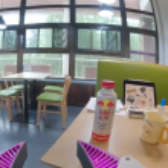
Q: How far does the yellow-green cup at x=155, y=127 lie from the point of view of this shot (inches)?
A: Its depth is about 14.5in.
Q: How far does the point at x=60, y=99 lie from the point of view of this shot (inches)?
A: Its depth is about 76.7in.
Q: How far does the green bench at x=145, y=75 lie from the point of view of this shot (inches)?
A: Its depth is about 52.9in.
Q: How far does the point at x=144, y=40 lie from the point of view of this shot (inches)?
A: Its depth is about 122.5in.
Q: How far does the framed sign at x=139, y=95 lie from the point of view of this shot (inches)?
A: Its depth is about 33.3in.
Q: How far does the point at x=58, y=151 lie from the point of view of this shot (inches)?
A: Its depth is about 12.7in.
